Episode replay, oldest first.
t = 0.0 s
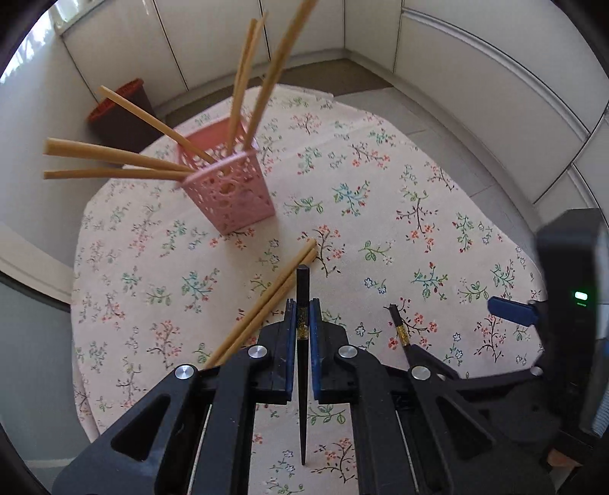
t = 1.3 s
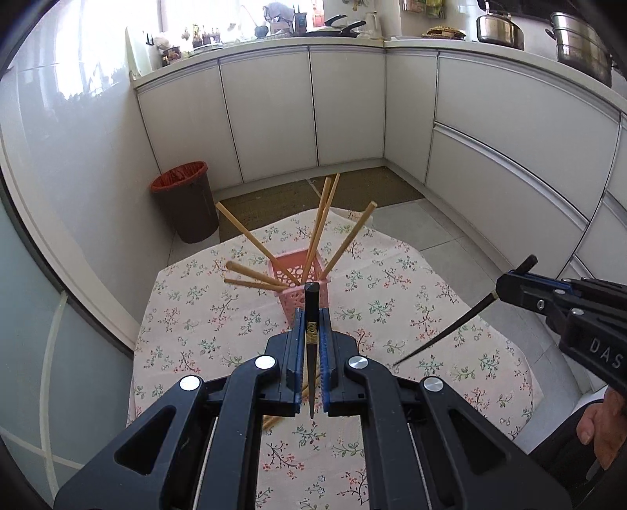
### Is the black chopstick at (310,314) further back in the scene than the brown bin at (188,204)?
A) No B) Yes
A

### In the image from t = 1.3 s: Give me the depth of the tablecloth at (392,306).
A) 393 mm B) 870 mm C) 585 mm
A

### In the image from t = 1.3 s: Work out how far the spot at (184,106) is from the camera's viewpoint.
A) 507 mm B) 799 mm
B

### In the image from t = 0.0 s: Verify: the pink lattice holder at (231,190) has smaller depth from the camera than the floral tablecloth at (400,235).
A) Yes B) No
A

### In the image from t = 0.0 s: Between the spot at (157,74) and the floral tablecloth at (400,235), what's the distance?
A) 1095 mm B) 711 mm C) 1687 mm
A

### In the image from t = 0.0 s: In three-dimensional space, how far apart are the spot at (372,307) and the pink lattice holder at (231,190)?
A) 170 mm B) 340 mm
A

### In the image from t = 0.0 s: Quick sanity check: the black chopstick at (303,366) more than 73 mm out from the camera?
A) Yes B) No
A

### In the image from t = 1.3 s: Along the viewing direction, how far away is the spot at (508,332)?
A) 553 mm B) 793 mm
A

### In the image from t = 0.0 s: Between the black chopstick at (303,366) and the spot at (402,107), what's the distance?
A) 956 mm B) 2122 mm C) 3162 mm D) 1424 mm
A

